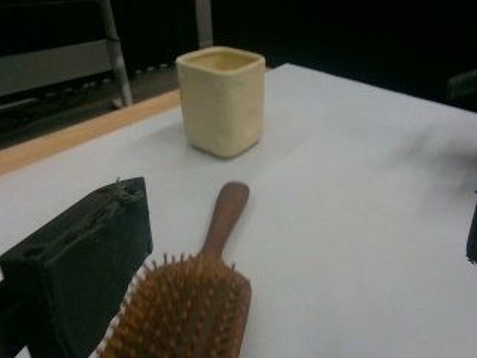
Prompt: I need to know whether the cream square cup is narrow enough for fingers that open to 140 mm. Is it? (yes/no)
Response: Yes

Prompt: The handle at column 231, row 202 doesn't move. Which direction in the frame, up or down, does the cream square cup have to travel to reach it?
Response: Down

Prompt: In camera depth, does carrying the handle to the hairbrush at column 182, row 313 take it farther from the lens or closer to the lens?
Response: Closer

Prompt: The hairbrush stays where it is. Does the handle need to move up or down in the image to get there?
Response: Down

